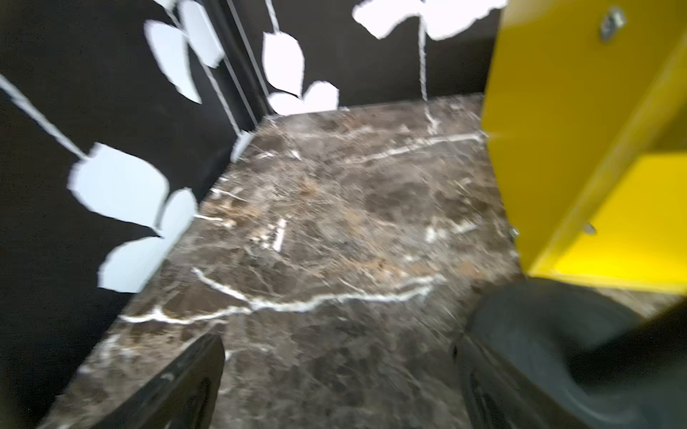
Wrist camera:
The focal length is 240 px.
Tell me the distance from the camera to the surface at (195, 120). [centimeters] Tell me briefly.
The depth is 34.1 centimeters.

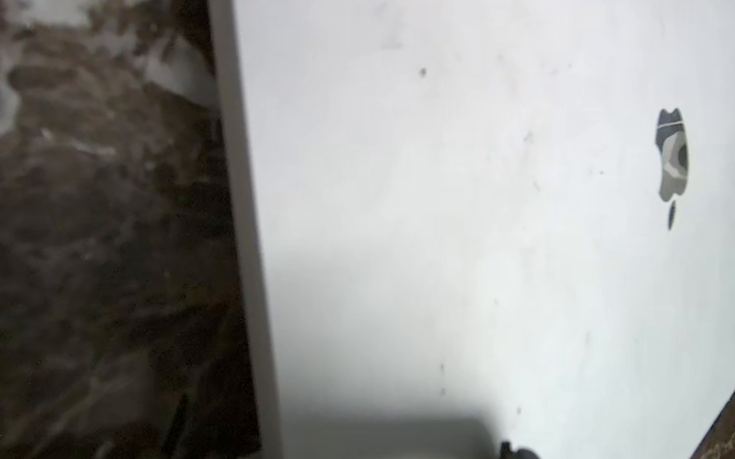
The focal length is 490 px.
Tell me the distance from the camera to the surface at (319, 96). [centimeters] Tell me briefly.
The depth is 7.7 centimeters.

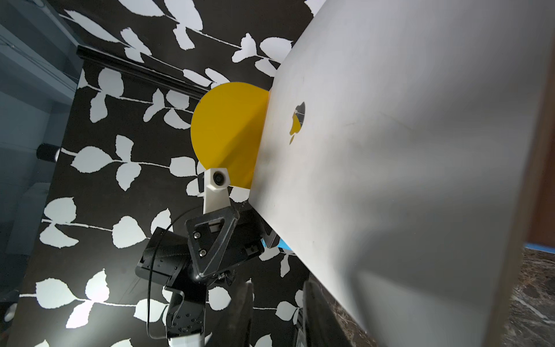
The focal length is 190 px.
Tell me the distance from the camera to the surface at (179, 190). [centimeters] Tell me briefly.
The depth is 70.5 centimeters.

